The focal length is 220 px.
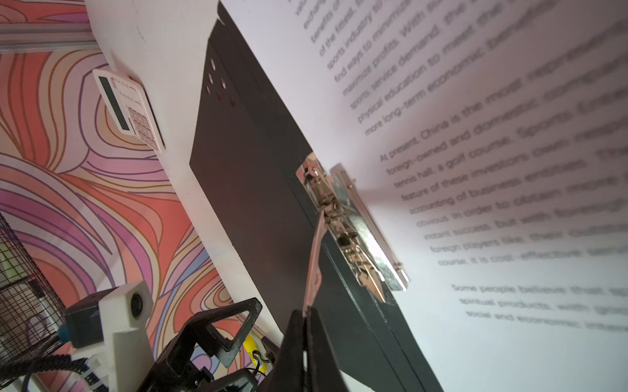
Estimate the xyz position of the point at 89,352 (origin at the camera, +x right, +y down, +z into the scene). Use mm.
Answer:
(-163, 113, 168)

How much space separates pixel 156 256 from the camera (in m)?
0.573

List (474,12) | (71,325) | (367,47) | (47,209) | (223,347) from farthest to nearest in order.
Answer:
(47,209) → (223,347) → (71,325) → (367,47) → (474,12)

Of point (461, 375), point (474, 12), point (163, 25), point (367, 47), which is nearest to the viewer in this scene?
point (474, 12)

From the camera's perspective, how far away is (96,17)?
400mm

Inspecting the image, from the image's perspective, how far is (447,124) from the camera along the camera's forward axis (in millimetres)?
80

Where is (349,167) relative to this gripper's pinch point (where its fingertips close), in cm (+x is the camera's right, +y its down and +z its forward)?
(2.7, -6.5, 2.7)

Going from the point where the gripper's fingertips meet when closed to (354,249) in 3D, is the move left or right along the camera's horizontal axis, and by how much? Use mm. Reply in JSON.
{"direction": "right", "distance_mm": 36}

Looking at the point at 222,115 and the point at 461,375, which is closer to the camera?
the point at 461,375

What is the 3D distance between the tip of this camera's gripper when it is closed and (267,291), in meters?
0.253

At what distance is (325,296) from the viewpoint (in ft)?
0.664

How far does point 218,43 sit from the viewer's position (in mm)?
162

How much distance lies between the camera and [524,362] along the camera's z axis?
9.6cm

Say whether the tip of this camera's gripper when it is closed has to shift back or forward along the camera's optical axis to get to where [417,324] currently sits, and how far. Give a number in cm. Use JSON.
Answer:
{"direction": "forward", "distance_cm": 3.9}

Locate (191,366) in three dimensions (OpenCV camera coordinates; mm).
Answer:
(-117, 168, 231)

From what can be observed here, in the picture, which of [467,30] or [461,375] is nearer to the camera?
[467,30]

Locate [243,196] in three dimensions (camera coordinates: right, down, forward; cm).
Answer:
(-6.5, 0.0, 24.4)

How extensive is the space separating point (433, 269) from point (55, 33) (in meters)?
0.810

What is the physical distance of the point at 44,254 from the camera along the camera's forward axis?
0.461 meters

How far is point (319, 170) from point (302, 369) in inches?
3.85

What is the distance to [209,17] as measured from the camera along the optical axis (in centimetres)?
15.7

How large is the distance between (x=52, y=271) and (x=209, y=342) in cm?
47.1

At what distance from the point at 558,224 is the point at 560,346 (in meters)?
0.050

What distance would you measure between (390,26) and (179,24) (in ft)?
0.652

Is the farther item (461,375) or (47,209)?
(47,209)

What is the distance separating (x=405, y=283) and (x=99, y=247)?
0.660m

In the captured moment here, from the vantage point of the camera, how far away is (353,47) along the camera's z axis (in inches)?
3.68
